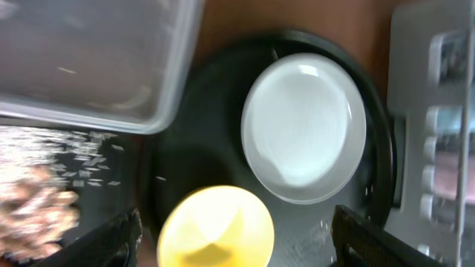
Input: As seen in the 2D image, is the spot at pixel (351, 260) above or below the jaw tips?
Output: below
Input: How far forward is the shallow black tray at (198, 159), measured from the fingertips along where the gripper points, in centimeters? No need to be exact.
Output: 17 centimeters
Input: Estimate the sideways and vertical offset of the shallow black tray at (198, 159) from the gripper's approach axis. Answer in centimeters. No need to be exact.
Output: left by 5 centimeters / down by 8 centimeters
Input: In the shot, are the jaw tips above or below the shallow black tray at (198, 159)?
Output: below
